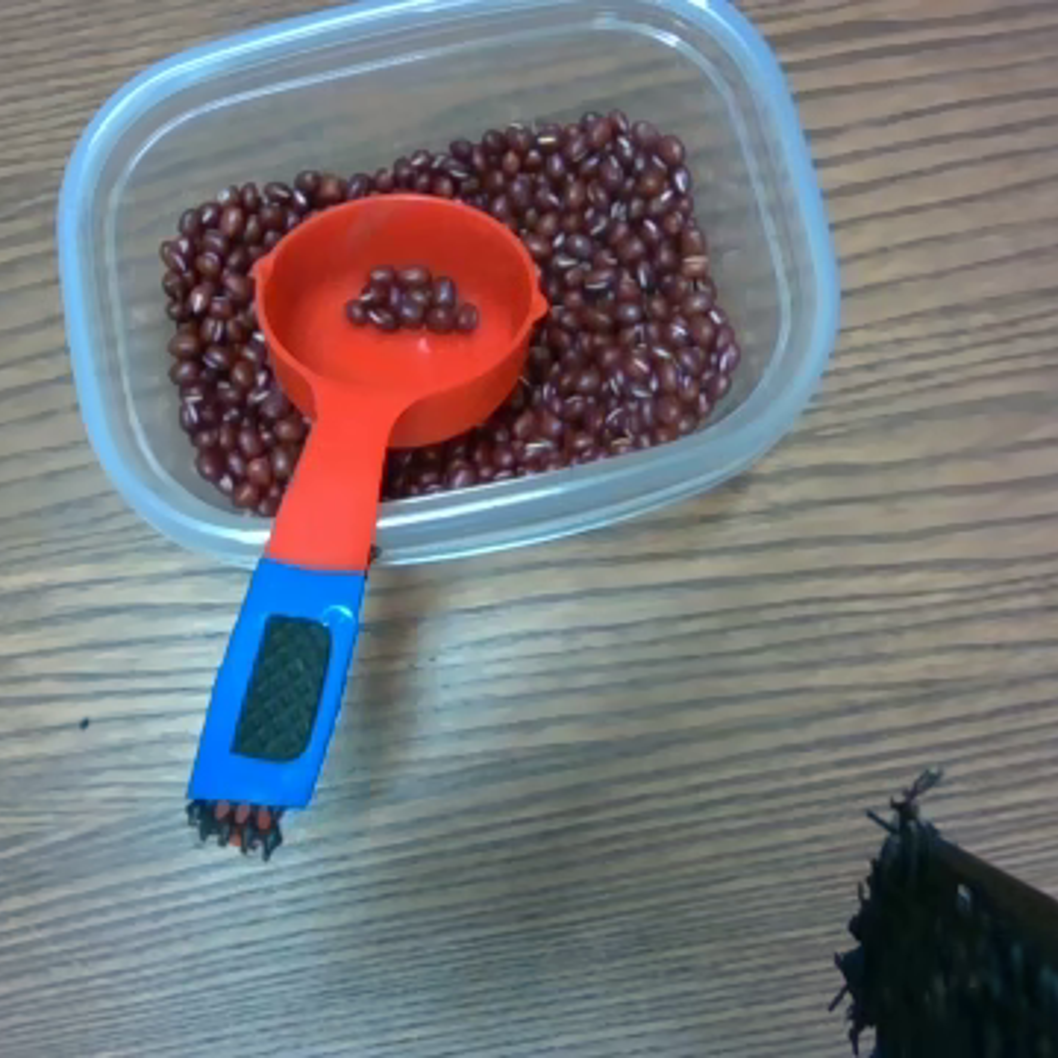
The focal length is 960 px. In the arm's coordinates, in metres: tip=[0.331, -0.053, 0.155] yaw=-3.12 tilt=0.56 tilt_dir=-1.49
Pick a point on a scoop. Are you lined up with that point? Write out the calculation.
Scoop: at (257, 759)
Going straight down, the gripper lands at: (435, 734)
Error right in the picture: about -0.029 m
Error up in the picture: about 0.004 m
Picture right, in the arm's axes = (cos(yaw), sin(yaw)) = (cos(-3.12), sin(-3.12)) = (-1.000, -0.022)
Picture up, in the arm's axes = (-sin(yaw), cos(yaw)) = (0.022, -1.000)
Move = error right * picture right + error up * picture up = -0.029 * (-1.000, -0.022) + 0.004 * (0.022, -1.000) = (0.029, -0.003) m
Target = tip + move = (0.331, -0.053) + (0.029, -0.003) = (0.360, -0.056) m
Length of the move = sqrt(0.029^2 + (-0.003)^2) = 0.029 m
Lined up (within 0.02 m)? 0.029 >= 0.02, so no
